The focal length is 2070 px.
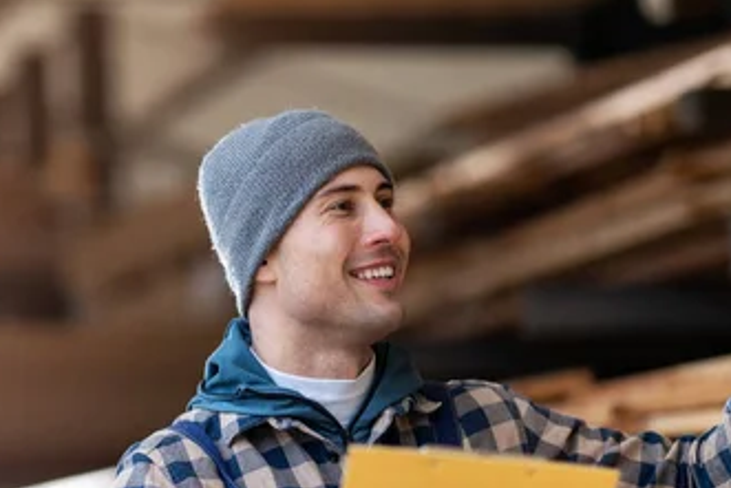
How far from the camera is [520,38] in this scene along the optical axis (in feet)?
27.3

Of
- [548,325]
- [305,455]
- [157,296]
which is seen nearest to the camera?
[305,455]

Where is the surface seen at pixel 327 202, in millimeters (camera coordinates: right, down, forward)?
(-62, -69, 3389)

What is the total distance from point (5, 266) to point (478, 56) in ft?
11.1

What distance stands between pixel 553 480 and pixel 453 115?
6.35 meters

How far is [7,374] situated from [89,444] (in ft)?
1.35

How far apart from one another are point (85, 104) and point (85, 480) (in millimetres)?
3328

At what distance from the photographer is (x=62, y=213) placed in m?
9.70

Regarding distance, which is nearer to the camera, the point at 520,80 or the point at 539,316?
the point at 539,316

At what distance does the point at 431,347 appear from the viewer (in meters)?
7.08

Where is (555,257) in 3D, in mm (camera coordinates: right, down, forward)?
(612, 43, 6714)

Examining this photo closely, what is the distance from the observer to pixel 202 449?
10.4ft

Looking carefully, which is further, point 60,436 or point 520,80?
point 520,80

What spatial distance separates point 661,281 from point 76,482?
7.11ft

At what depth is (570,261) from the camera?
22.0 feet

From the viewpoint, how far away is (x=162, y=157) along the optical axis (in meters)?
13.9

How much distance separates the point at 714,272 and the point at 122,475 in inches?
153

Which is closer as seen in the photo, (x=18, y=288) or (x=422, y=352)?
(x=422, y=352)

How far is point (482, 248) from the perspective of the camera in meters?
7.19

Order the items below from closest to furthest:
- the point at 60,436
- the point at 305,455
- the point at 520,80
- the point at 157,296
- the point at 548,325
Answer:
the point at 305,455, the point at 548,325, the point at 60,436, the point at 157,296, the point at 520,80

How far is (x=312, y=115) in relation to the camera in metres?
3.43

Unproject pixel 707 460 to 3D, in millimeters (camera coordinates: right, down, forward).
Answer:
(546, 346, 3322)

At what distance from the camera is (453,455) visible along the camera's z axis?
238cm
